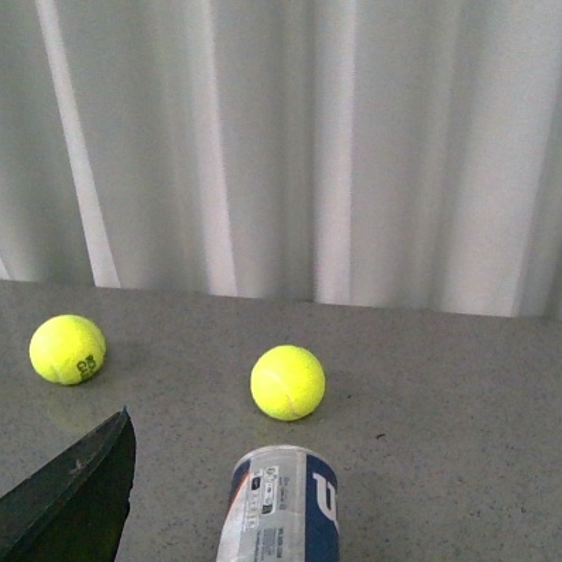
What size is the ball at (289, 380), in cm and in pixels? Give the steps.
Actual size ≈ 6.8 cm
Opposite edges: (261, 409), (314, 356)
Apparent size = √((314 - 261)² + (409 - 356)²) = 75 px
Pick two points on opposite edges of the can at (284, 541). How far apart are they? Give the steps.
Actual size ≈ 7.3 cm
Opposite edges: (220, 541), (338, 541)
Apparent size = 338 - 220 = 118 px
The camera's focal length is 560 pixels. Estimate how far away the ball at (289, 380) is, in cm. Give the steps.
Distance = focal length × actual size / apparent size = 560 × 6.8 / 75 = 50.8 cm
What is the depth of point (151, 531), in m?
0.42
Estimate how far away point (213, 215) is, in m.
0.68
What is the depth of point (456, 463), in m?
0.48
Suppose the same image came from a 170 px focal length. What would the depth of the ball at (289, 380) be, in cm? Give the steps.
Distance = focal length × actual size / apparent size = 170 × 6.8 / 75 = 15.4 cm
